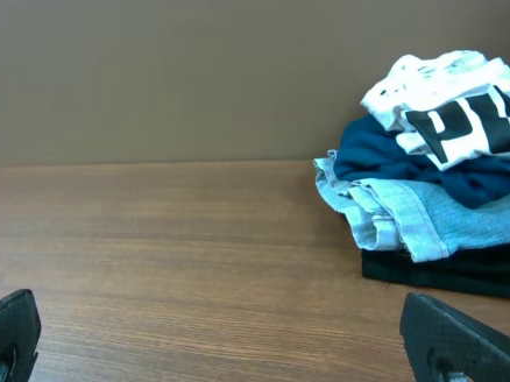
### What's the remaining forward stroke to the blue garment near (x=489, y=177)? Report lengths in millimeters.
~240 millimeters

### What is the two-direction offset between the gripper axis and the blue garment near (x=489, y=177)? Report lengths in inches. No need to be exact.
9 inches right, 3 inches down

